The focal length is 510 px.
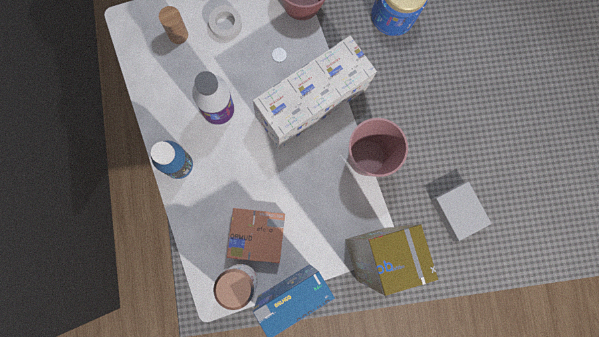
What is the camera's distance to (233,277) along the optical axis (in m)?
0.663

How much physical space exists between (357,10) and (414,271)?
47.2cm

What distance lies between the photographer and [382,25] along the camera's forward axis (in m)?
0.833

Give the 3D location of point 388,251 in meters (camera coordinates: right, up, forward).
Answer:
(0.105, -0.097, 0.601)

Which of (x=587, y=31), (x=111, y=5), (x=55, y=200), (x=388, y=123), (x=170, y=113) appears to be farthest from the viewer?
(x=111, y=5)

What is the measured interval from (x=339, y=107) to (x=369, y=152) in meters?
0.088

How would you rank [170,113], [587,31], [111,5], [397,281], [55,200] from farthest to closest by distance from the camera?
1. [111,5]
2. [55,200]
3. [587,31]
4. [170,113]
5. [397,281]

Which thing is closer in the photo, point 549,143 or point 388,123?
point 388,123

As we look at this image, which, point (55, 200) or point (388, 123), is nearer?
point (388, 123)

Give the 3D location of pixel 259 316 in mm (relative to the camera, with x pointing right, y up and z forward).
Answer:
(-48, -180, 618)

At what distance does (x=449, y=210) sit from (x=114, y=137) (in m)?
1.124

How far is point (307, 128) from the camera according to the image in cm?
81.7

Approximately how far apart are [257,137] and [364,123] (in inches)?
7.25

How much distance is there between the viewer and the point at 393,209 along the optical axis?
82.1cm

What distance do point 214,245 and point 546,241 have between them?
1.750 feet

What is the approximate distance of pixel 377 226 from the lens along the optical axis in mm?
815

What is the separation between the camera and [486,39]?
0.867 metres

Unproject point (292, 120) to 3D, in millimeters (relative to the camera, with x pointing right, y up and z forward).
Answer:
(-10, 70, 733)

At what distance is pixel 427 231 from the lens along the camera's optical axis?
0.818 metres

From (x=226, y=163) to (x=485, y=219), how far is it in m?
0.418

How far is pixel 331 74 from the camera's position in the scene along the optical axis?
74.5cm

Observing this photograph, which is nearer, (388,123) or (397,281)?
(397,281)

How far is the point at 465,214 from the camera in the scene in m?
0.793
